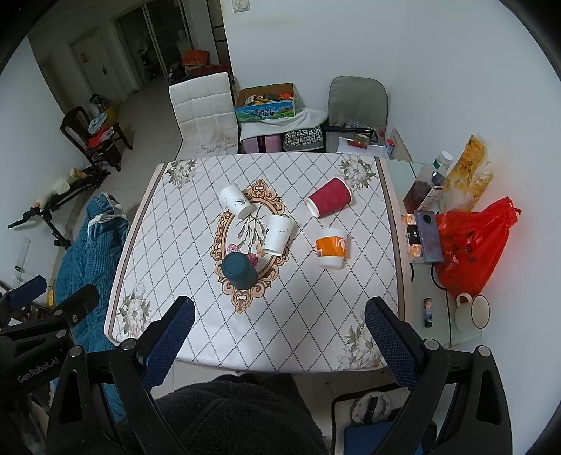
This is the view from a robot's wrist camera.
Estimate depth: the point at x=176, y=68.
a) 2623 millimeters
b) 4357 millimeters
a
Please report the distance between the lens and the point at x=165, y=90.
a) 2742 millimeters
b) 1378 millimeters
a
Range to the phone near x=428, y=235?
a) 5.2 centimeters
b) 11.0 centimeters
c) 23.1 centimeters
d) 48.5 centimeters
d
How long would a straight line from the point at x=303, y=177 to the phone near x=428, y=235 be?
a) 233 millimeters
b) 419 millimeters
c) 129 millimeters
b
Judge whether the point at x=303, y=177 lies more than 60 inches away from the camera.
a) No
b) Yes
a
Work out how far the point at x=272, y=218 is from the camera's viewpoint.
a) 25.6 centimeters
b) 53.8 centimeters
b
